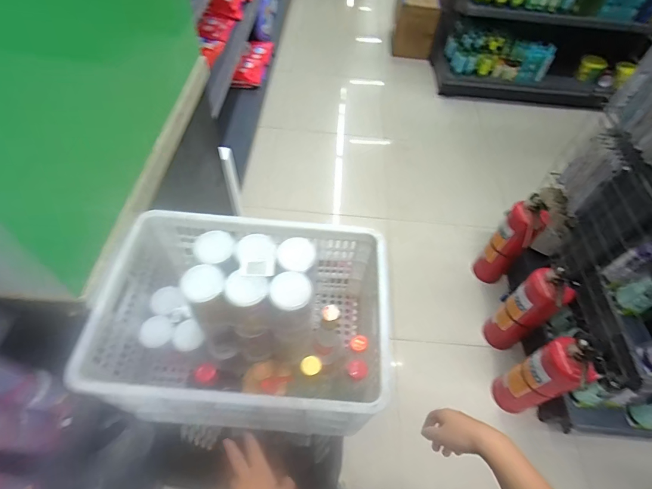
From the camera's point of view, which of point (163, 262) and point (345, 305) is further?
point (345, 305)

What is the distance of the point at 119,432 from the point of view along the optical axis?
864mm

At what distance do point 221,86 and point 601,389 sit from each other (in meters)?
1.68

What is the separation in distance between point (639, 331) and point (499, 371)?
0.50 meters

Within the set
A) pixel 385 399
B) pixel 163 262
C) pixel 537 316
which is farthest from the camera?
pixel 537 316

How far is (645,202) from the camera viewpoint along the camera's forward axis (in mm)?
892

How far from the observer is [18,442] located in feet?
2.03

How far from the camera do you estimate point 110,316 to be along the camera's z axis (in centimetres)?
63.9

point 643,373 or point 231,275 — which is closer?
point 231,275

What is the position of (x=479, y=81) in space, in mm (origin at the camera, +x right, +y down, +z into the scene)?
(985, -1049, 2382)

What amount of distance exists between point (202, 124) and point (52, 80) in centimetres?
36.4

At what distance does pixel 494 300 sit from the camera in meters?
1.65

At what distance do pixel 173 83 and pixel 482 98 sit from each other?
7.233 feet

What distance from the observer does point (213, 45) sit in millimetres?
1609

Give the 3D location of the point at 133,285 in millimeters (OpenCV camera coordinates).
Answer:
(-368, 78, 707)

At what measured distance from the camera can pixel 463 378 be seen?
135.9 centimetres

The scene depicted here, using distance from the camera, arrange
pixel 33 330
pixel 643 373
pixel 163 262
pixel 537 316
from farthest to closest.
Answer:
pixel 537 316 → pixel 643 373 → pixel 163 262 → pixel 33 330

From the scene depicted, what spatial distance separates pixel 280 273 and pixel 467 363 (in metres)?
1.06

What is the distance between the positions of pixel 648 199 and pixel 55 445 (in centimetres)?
138.6

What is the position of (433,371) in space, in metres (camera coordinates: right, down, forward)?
(0.404, 0.481, 1.395)

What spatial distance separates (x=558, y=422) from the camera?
3.872 ft

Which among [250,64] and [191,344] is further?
[250,64]

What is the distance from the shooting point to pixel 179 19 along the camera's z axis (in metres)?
0.97
